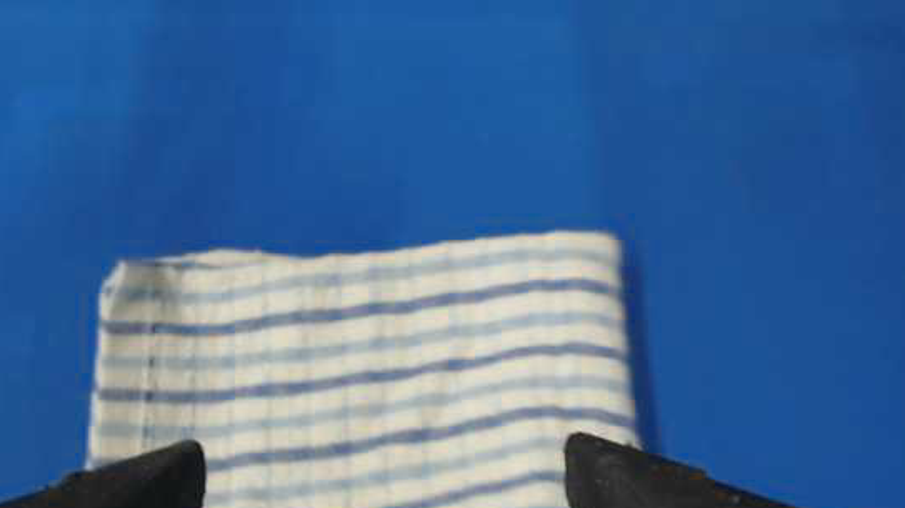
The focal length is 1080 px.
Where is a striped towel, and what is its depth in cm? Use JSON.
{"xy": [382, 403], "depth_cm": 35.8}
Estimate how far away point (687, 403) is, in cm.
36.4
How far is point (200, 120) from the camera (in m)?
0.446
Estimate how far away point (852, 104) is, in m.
0.431
